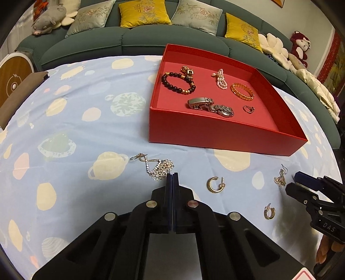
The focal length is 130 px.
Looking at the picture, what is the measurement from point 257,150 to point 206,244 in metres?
0.153

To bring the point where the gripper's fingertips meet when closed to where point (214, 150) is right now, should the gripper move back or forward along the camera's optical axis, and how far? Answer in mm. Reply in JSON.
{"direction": "forward", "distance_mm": 22}

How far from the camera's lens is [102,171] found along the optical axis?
118 mm

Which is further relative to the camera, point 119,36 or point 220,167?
point 119,36

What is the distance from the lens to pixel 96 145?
0.132 meters

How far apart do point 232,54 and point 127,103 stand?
2.934 feet

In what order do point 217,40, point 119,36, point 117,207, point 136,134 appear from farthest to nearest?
point 217,40 > point 119,36 > point 136,134 > point 117,207

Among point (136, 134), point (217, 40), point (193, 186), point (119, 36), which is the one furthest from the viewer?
point (217, 40)

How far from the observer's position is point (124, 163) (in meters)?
0.128

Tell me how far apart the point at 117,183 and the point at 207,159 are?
98mm

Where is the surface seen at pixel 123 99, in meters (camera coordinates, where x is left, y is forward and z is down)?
(0.074, 0.180, -0.066)

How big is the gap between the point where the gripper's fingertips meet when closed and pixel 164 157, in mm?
25

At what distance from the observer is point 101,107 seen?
6.54 inches

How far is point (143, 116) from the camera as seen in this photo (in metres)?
0.167

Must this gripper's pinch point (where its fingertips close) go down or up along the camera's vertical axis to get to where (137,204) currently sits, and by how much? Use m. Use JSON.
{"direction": "down", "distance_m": 0.019}

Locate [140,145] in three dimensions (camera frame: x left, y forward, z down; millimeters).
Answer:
(35, 142, 1)

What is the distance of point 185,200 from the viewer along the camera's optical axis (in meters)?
0.086

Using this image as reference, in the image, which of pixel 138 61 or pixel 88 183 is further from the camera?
pixel 138 61

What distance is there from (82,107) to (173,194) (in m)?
0.181

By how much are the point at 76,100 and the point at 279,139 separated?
306 millimetres

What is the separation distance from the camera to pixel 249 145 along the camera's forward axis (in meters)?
0.146

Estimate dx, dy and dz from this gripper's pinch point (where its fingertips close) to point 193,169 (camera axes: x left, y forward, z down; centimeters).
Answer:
(-2.1, 0.6, -0.9)

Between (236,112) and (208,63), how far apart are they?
15.8 cm

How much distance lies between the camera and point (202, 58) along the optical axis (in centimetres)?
26.1

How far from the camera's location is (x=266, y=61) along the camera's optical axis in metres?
0.736

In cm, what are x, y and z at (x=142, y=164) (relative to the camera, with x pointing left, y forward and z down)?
(3.1, 13.1, 2.0)
